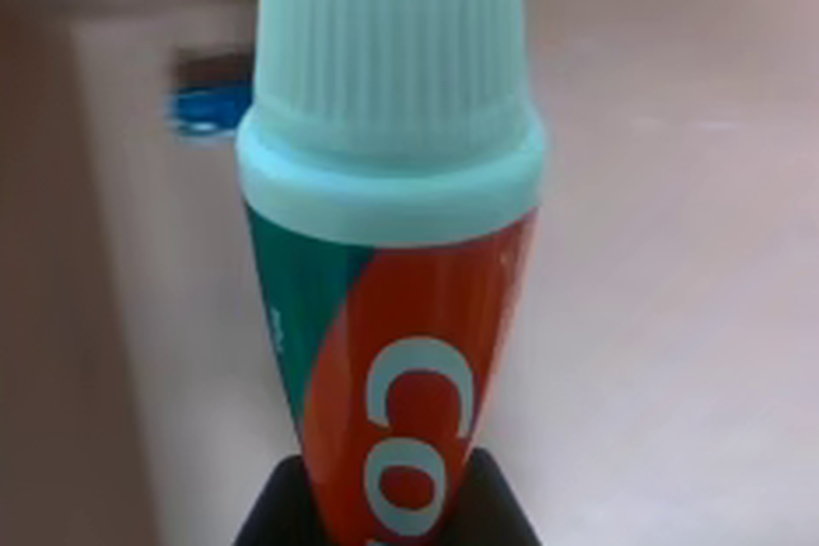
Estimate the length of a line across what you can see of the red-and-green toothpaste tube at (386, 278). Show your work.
Physical size ~ 1.6 cm
Edges: (260, 278), (516, 278)
Size in pixels = 516 - 260 = 256 px
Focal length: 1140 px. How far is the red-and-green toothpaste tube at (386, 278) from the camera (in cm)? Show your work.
Depth = focal length * physical size / size in pixels = 1140 * 1.6 / 256 = 7.1 cm
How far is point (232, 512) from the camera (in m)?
0.204
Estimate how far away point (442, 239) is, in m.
0.066
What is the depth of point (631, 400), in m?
0.203
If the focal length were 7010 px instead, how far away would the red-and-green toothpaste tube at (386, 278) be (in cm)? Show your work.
Depth = focal length * physical size / size in pixels = 7010 * 1.6 / 256 = 43.8 cm
